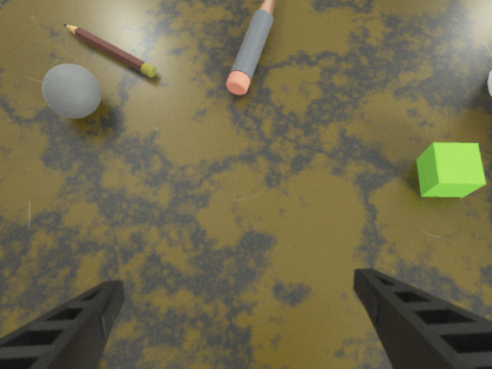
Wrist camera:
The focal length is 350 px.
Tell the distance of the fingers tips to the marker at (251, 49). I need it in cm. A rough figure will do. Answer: 21 centimeters
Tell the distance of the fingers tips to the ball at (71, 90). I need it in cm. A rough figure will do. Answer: 20 centimeters
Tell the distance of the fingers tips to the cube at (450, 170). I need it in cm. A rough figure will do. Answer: 17 centimeters
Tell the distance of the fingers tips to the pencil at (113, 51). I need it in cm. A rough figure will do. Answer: 25 centimeters
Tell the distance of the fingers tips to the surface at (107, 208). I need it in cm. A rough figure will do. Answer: 17 centimeters
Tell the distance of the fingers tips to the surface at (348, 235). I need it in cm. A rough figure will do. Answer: 14 centimeters
